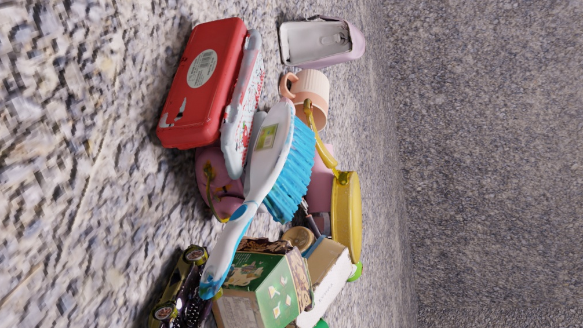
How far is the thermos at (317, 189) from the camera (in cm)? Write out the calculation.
Edge pixels: (325, 143), (321, 232)
True size across the line of sight ≈ 19.0 cm
Size in pixels = √((325 − 321)² + (232 − 143)²) = 89 px
Focal length ≈ 530 px
Distance = focal length × true size ÷ size in pixels = 530 × 19.0 ÷ 89 = 113.1 cm
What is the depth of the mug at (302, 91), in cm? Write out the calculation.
Edge pixels: (317, 70), (318, 130)
True size across the line of sight ≈ 11.9 cm
Size in pixels = √((318 − 317)² + (130 − 70)²) = 60 px
Distance = focal length × true size ÷ size in pixels = 530 × 11.9 ÷ 60 = 105.1 cm
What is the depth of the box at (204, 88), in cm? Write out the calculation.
Edge pixels: (235, 17), (192, 148)
True size across the line of sight ≈ 17.0 cm
Size in pixels = √((235 − 192)² + (148 − 17)²) = 138 px
Distance = focal length × true size ÷ size in pixels = 530 × 17.0 ÷ 138 = 65.3 cm
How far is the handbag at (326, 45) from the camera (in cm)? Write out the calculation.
Edge pixels: (280, 54), (363, 35)
True size across the line of sight ≈ 17.8 cm
Size in pixels = √((363 − 280)² + (54 − 35)²) = 85 px
Distance = focal length × true size ÷ size in pixels = 530 × 17.8 ÷ 85 = 111.0 cm
